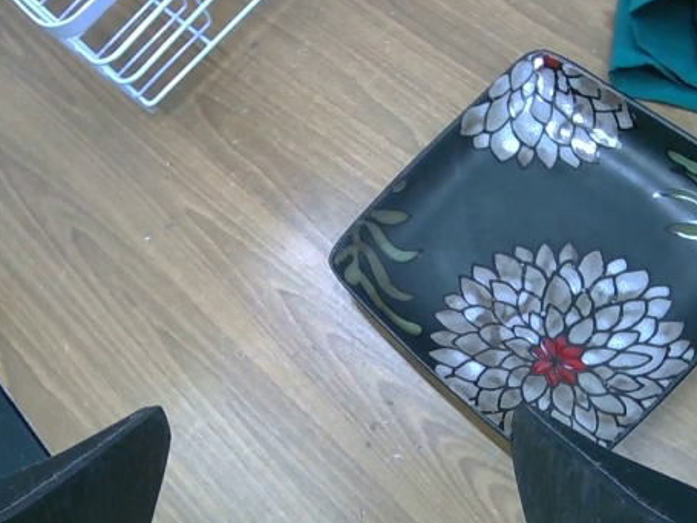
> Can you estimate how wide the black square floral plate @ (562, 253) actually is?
The width across the black square floral plate @ (562, 253) works out to 19 cm.
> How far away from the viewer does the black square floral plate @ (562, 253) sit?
In this image, the depth of the black square floral plate @ (562, 253) is roughly 35 cm.
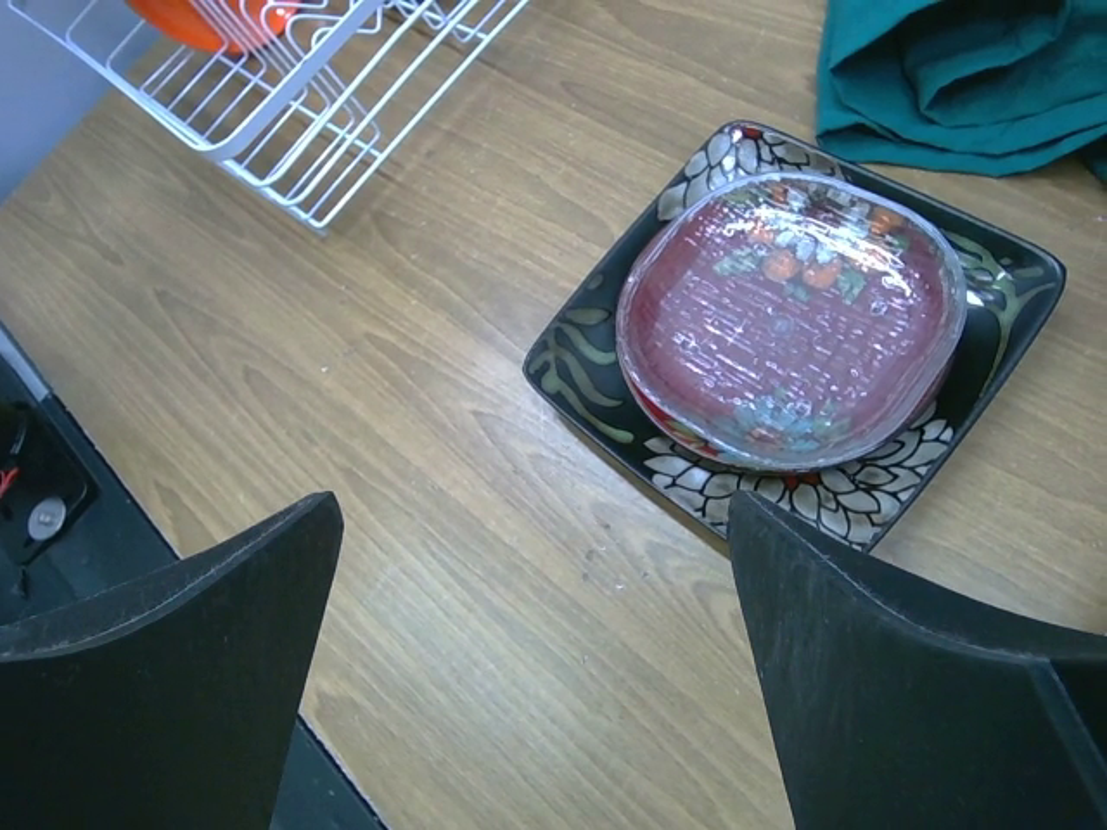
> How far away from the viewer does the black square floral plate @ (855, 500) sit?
In this image, the depth of the black square floral plate @ (855, 500) is roughly 30 cm.
